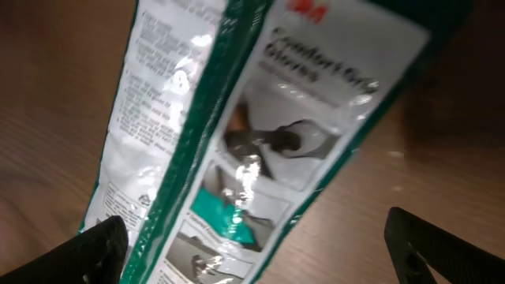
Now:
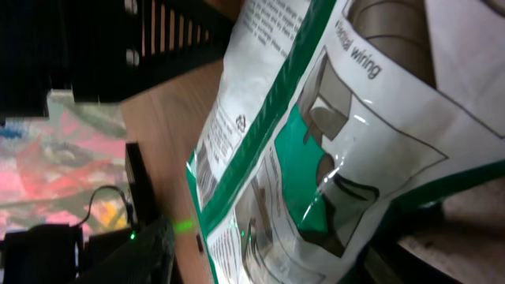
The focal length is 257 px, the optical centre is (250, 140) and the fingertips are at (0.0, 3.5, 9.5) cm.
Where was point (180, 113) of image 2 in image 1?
[38, 191]
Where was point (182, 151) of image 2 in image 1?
[55, 228]
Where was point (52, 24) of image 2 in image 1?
out of view
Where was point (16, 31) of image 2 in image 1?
out of view
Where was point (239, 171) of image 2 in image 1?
[155, 232]
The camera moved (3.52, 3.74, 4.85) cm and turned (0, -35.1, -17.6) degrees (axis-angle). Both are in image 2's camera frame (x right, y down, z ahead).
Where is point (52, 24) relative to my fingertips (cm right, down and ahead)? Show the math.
In image 1: out of view, so can't triangulate
Depth: about 8.3 cm
Right of the camera = (x - centre x) * depth / focal length = (52 - 250) * 8.3 / 257 = -6.4 cm
Down from the camera = (y - centre y) * depth / focal length = (24 - 140) * 8.3 / 257 = -3.7 cm
From the fingertips = (right, down, depth) - fingertips = (-6.4, -3.7, 8.3) - (0.0, 3.5, 9.5) = (-6.4, -7.2, -1.2) cm
Would closing now pinch that exact spot? no
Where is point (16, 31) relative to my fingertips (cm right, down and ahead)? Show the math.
In image 1: out of view, so can't triangulate
Depth: about 7.6 cm
Right of the camera = (x - centre x) * depth / focal length = (16 - 250) * 7.6 / 257 = -6.9 cm
Down from the camera = (y - centre y) * depth / focal length = (31 - 140) * 7.6 / 257 = -3.2 cm
From the fingertips = (right, down, depth) - fingertips = (-6.9, -3.2, 7.6) - (0.0, 3.5, 9.5) = (-6.9, -6.7, -1.9) cm
Would closing now pinch that exact spot? no
